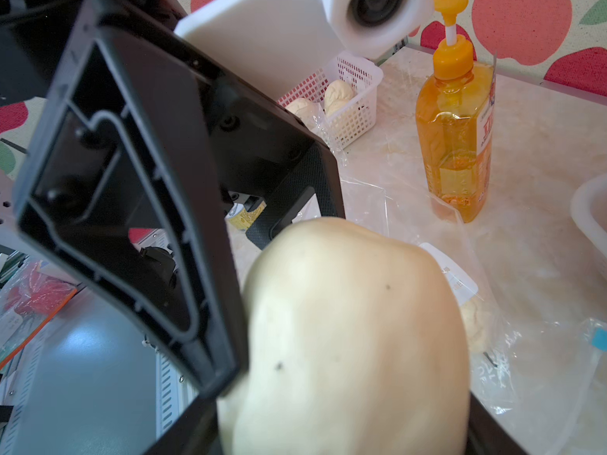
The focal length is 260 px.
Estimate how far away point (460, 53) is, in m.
0.241
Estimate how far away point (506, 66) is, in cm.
54.4
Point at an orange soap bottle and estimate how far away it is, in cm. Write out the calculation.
Pixel: (455, 138)
Endpoints: (417, 101), (493, 106)
Size in pixels = √((493 − 417)² + (106 − 101)²) = 76 px
Physical size ≈ 7.5 cm
Distance = focal length × physical size ÷ size in pixels = 260 × 7.5 ÷ 76 = 25.7 cm
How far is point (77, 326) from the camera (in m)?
0.631
